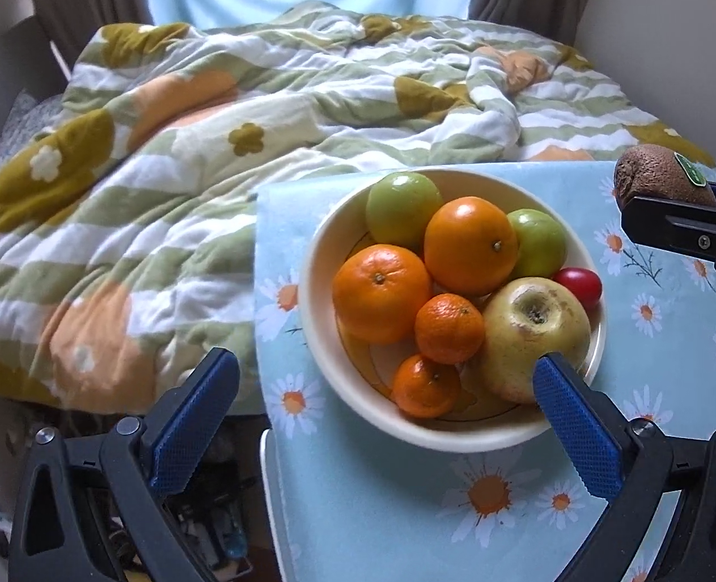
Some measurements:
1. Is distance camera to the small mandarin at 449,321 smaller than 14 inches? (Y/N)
Y.
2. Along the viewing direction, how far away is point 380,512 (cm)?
17.3
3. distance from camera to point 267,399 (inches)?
7.9
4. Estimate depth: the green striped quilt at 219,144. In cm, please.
54.3
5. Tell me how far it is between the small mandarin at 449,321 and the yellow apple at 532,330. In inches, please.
1.7
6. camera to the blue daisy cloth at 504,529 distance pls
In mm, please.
163
